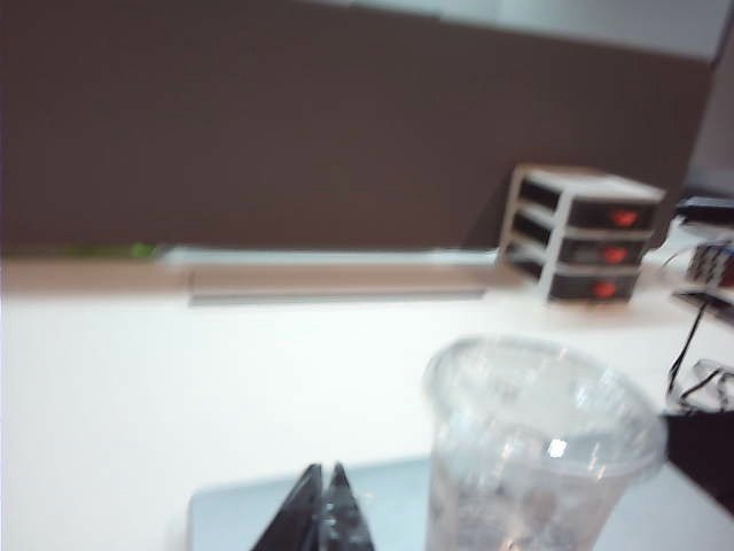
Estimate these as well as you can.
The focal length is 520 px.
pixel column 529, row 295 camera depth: 70.7 centimeters
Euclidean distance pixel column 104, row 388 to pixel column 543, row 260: 52.9 centimeters
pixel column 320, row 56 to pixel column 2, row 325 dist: 44.4 centimeters
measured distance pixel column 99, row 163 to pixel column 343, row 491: 62.8 centimeters
